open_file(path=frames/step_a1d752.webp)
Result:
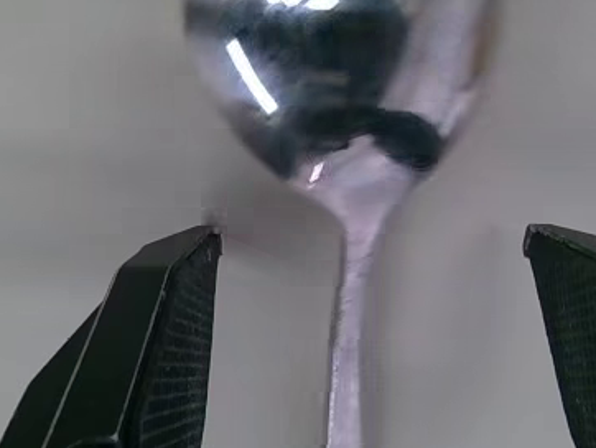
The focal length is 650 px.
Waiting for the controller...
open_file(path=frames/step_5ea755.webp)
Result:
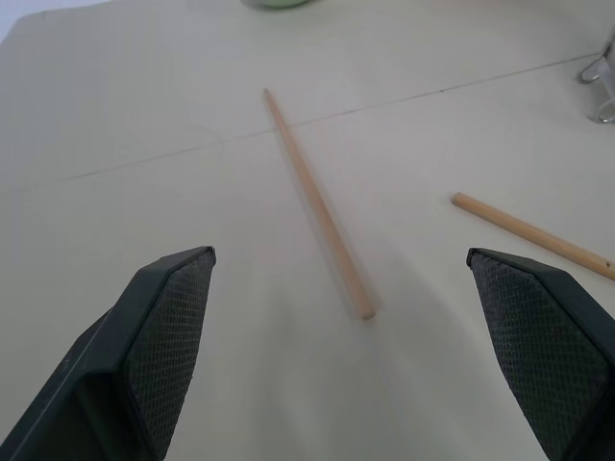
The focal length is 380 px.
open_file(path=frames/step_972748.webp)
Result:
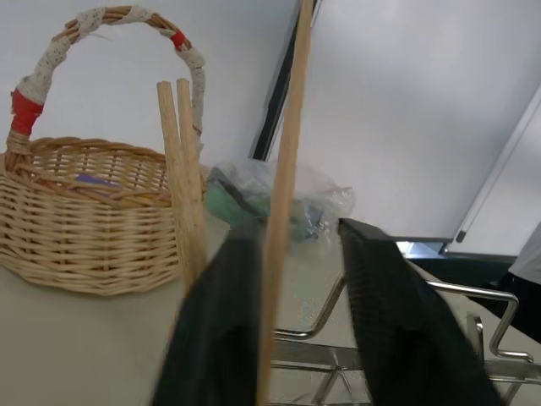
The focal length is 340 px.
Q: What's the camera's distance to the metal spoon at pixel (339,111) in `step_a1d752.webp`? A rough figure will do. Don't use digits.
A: Nine centimetres
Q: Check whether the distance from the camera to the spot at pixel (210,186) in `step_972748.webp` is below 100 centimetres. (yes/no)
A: Yes
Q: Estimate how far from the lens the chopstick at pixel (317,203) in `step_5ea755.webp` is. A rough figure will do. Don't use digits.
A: Twenty-three centimetres
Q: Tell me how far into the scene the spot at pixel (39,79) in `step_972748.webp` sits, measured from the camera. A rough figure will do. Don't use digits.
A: Twenty-six centimetres
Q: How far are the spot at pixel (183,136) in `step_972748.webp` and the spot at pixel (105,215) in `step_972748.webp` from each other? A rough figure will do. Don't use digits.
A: Twenty-one centimetres
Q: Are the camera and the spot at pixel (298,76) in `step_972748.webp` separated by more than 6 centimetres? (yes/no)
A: Yes
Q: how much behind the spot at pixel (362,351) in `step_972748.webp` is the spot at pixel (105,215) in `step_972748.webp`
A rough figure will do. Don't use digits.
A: Twenty centimetres
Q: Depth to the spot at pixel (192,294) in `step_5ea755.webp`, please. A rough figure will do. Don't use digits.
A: Nine centimetres
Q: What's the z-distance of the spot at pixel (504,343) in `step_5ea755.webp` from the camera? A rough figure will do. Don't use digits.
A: Eight centimetres
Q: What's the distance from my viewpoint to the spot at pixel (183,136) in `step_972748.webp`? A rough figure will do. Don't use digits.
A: Ten centimetres
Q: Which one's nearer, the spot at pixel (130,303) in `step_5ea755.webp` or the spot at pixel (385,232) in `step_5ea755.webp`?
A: The spot at pixel (130,303) in `step_5ea755.webp`
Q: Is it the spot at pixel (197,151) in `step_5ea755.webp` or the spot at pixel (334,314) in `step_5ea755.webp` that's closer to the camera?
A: The spot at pixel (334,314) in `step_5ea755.webp`
